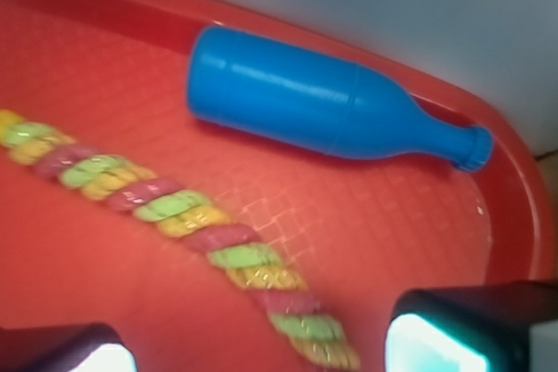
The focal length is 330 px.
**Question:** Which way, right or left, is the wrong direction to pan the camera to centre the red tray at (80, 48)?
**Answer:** right

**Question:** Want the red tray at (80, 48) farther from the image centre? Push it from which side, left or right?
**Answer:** right

